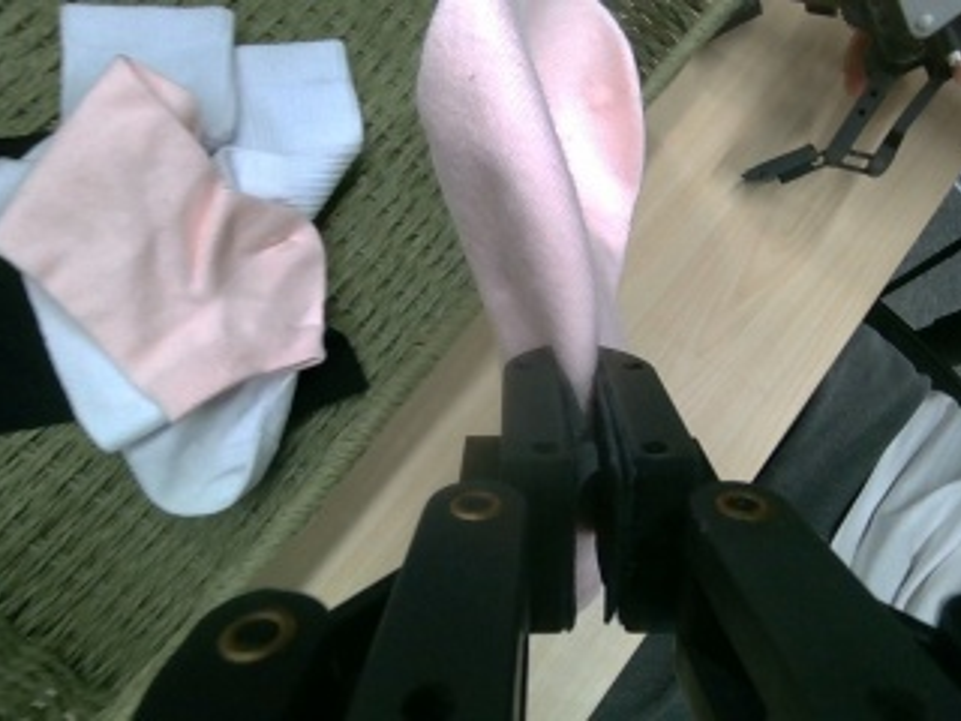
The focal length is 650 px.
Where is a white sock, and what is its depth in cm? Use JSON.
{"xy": [292, 151], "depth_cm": 28.7}
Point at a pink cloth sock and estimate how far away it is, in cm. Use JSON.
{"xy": [181, 262], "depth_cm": 24.9}
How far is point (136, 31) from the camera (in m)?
0.28
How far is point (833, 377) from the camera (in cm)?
46.5
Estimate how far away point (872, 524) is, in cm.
43.5
